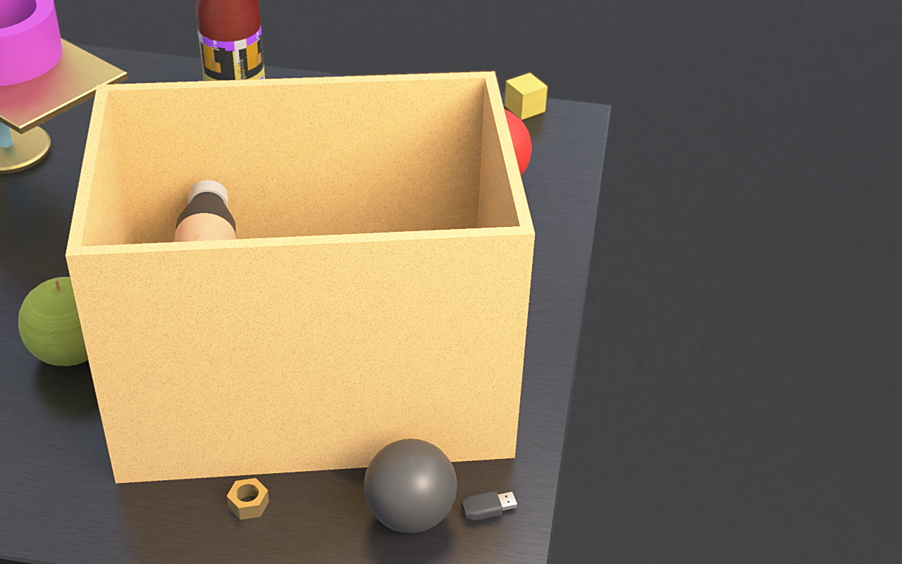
> How wide is the ball, for grasping purposes? Round it. Spell it out.
Six centimetres
> Determine whether the nut at (x=247, y=491) is narrower than 1 centimetre. Reply YES or NO.
NO
> I want the one farther from the camera, the block at (x=526, y=96) or the nut at (x=247, y=491).
The block
